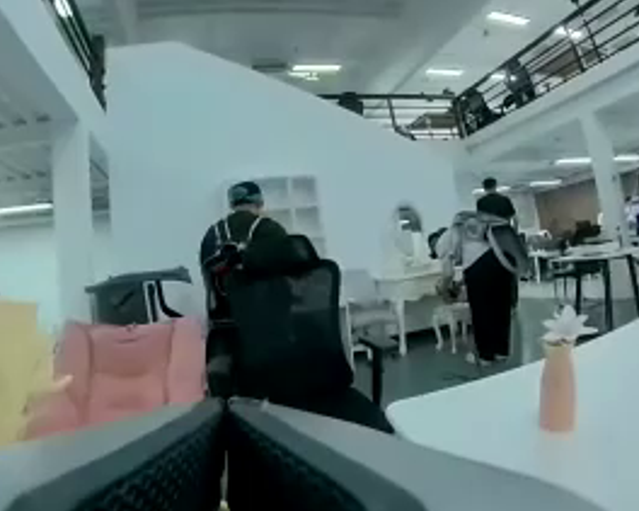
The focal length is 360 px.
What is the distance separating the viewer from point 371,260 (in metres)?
3.84

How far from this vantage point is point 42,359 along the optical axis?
0.622ft

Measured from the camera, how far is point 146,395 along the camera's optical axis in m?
1.45

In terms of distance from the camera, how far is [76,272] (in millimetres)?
2202

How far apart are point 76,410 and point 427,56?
7.78 m

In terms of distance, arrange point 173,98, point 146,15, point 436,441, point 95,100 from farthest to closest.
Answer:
point 146,15 → point 173,98 → point 95,100 → point 436,441

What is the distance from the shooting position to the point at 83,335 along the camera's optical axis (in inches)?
57.77

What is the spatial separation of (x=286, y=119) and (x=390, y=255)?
1799 millimetres

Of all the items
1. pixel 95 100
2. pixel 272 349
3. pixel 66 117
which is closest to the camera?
pixel 272 349

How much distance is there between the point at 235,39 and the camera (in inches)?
246.31

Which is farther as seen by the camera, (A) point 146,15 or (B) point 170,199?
(A) point 146,15

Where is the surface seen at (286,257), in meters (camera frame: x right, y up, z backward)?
(-0.142, -0.012, -1.608)

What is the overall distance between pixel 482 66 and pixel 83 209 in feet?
28.85

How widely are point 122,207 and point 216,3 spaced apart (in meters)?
4.53

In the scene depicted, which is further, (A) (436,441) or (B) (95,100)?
(B) (95,100)

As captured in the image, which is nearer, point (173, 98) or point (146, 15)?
point (173, 98)

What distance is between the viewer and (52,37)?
1645 millimetres

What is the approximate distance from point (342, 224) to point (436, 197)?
1331mm

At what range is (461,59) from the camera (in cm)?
743.9

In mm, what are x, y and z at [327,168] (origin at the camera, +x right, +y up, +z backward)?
(103, 898, -3747)

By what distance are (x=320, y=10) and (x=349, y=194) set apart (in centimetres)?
441.3

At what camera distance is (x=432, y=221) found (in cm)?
423.1

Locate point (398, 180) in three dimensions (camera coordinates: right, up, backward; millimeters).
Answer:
(896, 825, -4094)
